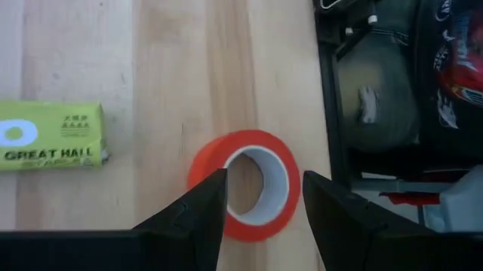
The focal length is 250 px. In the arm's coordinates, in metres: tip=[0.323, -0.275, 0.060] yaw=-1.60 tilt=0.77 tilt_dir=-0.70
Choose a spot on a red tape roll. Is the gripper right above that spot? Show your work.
Red tape roll: at (245, 184)
Where the gripper would land: (227, 183)
Gap right in the image ≈ 0.012 m
Gap up in the image ≈ -0.002 m
Image right, in the arm's axes = (cos(yaw), sin(yaw)) = (cos(-1.60), sin(-1.60)) = (-0.029, -1.000)
Image up, in the arm's axes = (-sin(yaw), cos(yaw)) = (1.000, -0.029)
Move = gap right × image right + gap up × image up = 0.012 × (-0.029, -1.000) + (-0.002) × (1.000, -0.029) = (-0.002, -0.012) m
New position = tip + move = (0.323, -0.275) + (-0.002, -0.012) = (0.321, -0.287) m
Length of the move = √((-0.002)² + (-0.012)²) = 0.012 m
Lined up (within 0.02 m)? 0.012 < 0.02, so yes
